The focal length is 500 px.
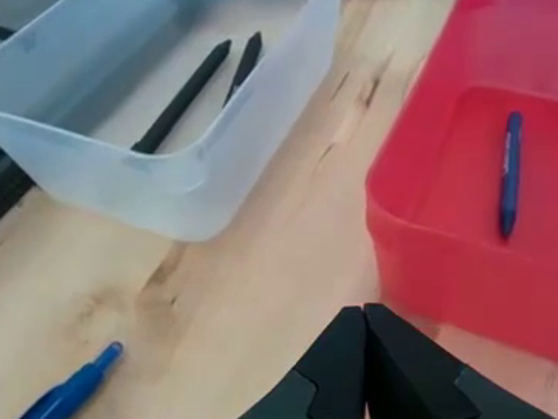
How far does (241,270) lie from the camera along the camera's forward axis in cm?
23.5

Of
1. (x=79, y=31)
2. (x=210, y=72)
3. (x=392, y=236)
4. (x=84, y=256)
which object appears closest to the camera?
(x=392, y=236)

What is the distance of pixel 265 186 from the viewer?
0.879 feet

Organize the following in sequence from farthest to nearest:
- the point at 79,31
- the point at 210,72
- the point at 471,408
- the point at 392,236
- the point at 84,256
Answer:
the point at 210,72, the point at 79,31, the point at 84,256, the point at 392,236, the point at 471,408

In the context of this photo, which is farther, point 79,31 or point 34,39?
point 79,31

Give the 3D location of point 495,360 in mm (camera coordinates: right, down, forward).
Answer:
(88, 62, 196)

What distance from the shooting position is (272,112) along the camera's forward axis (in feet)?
0.843

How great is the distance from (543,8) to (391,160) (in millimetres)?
150

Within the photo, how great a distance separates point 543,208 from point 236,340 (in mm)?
164

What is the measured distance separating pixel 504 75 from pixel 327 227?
15.0 centimetres

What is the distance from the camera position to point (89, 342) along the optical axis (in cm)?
21.8

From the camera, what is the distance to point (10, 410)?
20.1cm

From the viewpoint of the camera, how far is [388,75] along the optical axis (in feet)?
1.057

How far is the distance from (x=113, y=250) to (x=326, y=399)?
0.673ft

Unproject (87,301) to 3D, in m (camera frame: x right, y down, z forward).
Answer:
(-0.087, 0.042, 0.232)

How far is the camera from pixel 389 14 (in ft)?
1.202

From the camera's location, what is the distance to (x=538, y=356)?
19.5 centimetres

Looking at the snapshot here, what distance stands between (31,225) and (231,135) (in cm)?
12.1

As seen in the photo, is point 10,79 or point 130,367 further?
point 10,79

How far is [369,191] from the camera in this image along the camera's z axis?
175 millimetres

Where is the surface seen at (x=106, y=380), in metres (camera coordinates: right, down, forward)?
(-0.070, 0.070, 0.206)

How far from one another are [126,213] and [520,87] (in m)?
0.236

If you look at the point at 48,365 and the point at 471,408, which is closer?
the point at 471,408
